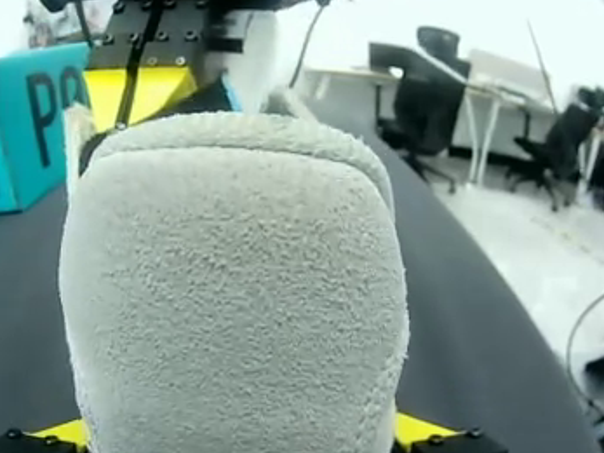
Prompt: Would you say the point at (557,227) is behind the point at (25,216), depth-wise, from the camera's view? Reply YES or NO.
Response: YES.

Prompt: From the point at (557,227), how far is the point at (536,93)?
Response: Around 167.5 cm.

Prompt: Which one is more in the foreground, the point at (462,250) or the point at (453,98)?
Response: The point at (462,250), I think.

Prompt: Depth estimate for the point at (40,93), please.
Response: It's about 29.6 cm away.

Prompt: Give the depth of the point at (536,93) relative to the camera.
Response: It's roughly 305.5 cm from the lens.

